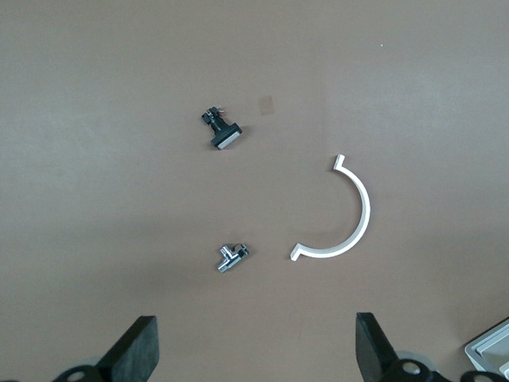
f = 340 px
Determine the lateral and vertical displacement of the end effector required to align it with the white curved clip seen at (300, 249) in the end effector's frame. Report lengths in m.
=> 0.045m right; 0.064m down
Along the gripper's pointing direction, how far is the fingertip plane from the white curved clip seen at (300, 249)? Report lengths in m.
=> 0.393m
